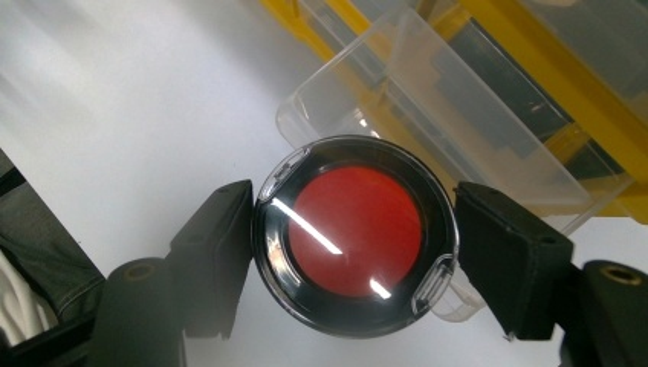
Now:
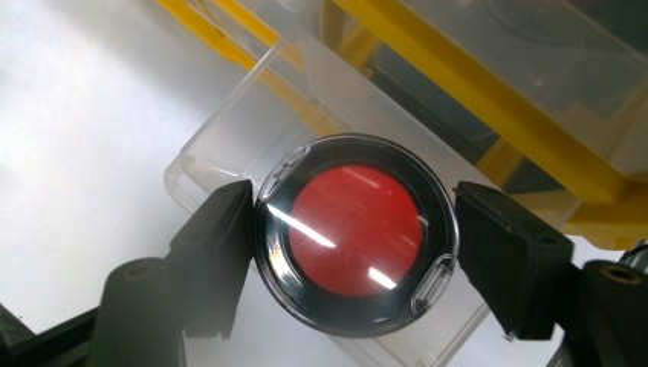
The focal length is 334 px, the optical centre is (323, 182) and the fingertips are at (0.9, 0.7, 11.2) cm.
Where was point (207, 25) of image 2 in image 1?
[285, 3]
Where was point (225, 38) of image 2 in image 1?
[300, 18]
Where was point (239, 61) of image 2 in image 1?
[309, 42]
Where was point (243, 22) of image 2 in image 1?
[331, 1]
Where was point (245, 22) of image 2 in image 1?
[332, 1]
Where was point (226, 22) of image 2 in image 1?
[313, 0]
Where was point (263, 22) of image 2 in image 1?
[352, 3]
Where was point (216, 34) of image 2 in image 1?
[292, 13]
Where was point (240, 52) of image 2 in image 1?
[312, 34]
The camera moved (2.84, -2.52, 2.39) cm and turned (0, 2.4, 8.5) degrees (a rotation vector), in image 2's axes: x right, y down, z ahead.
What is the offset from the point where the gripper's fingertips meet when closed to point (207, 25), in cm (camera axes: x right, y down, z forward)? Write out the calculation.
Match in image 1: (285, 3)
Lens distortion: small
Without the rotation = (285, 3) rotated by (0, -2.4, -8.5) degrees = (244, 10)
Parallax in x = 244 - 207 = 37 px
Pixels from centre = 244 - 323 = -79 px
Depth = (focal length * move right - pixels from centre * move ahead) / parallax = (334 * 2.84 - (-79) * 2.39) / 37 = (948.56 - (-188.81)) / 37 = 1137.37 / 37 = 30.7 cm
Right of the camera: about -10.8 cm
Down from the camera: about -14.7 cm
Offset = (right, down, depth) - fingertips = (-10.8, -14.7, 30.7) - (0.9, 0.7, 11.2) = (-11.7, -15.4, 19.5) cm
Between the fingers? no
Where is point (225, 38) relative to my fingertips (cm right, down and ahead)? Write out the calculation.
Match in image 1: (300, 18)
Lens distortion: small
Without the rotation = (300, 18) rotated by (0, -2.4, -8.5) degrees = (262, 23)
Parallax in x = 262 - 225 = 37 px
Pixels from centre = 262 - 323 = -61 px
Depth = (focal length * move right - pixels from centre * move ahead) / parallax = (334 * 2.84 - (-61) * 2.39) / 37 = (948.56 - (-145.79)) / 37 = 1094.35 / 37 = 29.6 cm
Right of the camera = (x - centre x) * depth / focal length = (225 - 323) * 29.6 / 334 = -8.7 cm
Down from the camera = (y - centre y) * depth / focal length = (38 - 182) * 29.6 / 334 = -12.8 cm
Offset = (right, down, depth) - fingertips = (-8.7, -12.8, 29.6) - (0.9, 0.7, 11.2) = (-9.6, -13.5, 18.4) cm
Between the fingers? no
